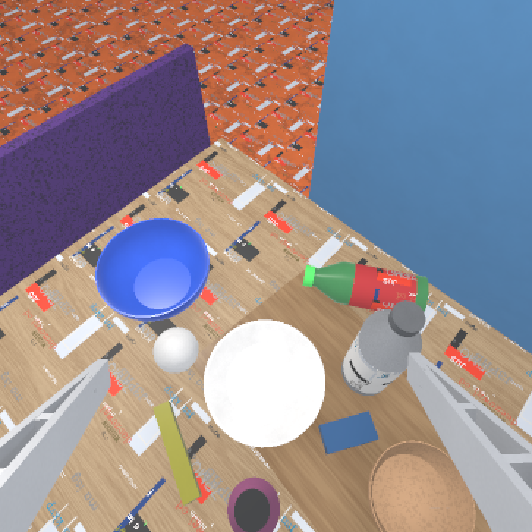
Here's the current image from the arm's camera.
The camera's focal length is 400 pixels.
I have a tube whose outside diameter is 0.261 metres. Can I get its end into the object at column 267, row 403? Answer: No.
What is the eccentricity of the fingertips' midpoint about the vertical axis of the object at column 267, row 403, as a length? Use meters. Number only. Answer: 0.086
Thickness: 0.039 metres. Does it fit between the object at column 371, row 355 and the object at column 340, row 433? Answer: No.
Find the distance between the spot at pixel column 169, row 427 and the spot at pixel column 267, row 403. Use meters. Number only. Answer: 0.120
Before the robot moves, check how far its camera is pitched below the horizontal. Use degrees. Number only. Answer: 62
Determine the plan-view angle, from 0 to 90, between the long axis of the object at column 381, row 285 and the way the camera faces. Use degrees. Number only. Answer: 76
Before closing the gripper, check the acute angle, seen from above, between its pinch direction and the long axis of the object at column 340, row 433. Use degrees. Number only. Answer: 13
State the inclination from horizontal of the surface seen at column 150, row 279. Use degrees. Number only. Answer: 0
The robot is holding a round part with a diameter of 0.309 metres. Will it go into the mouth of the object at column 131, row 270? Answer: No.
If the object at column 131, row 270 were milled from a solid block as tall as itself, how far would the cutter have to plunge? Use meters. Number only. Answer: 0.058
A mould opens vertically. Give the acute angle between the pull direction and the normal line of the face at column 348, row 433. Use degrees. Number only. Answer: 0
